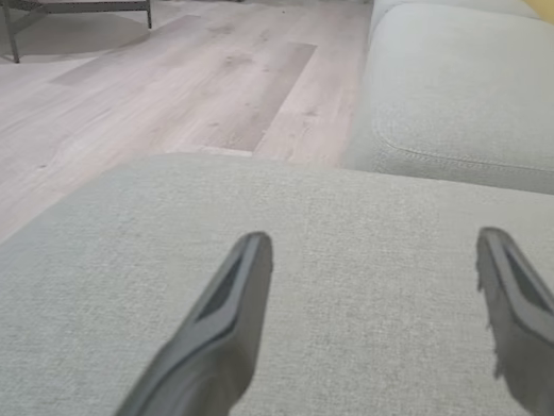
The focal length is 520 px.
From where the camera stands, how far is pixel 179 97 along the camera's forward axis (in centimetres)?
170.4

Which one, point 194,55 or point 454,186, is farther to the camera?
point 194,55

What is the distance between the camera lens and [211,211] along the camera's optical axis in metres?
0.414

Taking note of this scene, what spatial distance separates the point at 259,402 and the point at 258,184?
232 mm

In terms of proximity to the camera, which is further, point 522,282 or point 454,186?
point 454,186

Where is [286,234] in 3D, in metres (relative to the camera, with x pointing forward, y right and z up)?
(0.381, 0.008, -0.019)

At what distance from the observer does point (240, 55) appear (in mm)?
2168

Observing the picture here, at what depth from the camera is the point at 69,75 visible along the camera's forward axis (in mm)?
1816

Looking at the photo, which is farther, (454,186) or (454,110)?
(454,110)

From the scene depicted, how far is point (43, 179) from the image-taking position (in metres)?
1.221

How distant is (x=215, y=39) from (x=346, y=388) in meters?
2.276

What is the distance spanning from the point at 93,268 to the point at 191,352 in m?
0.298

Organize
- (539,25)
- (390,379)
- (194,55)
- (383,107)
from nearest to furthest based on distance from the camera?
(390,379)
(383,107)
(539,25)
(194,55)

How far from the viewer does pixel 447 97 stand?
71.9 cm

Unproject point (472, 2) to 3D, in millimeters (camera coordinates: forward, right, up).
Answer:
(1641, 647, 689)

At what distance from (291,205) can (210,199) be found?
0.065 metres

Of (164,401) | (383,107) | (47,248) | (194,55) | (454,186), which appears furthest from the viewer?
(194,55)

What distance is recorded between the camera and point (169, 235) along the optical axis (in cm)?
38.5

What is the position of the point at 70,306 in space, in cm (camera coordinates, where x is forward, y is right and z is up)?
(32.5, -11.7, -5.7)

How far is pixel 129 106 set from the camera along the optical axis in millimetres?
1614

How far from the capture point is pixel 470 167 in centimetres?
60.5

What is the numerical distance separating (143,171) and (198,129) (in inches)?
39.91

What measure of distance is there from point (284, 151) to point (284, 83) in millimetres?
580
